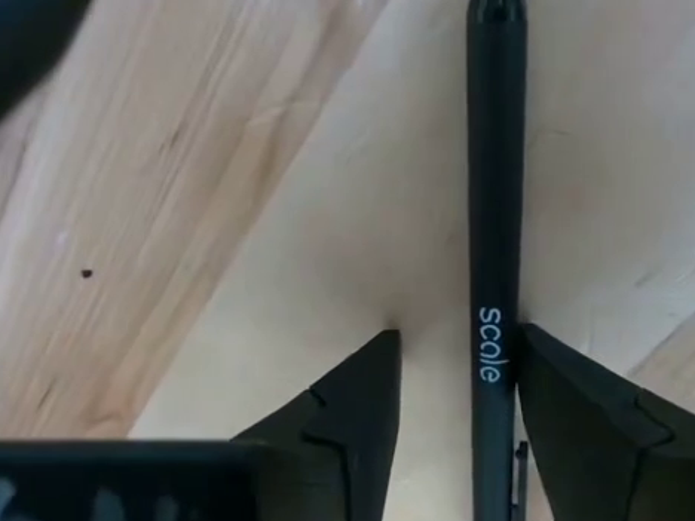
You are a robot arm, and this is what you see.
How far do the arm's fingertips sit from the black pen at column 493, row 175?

Estimated at 4.7 cm.

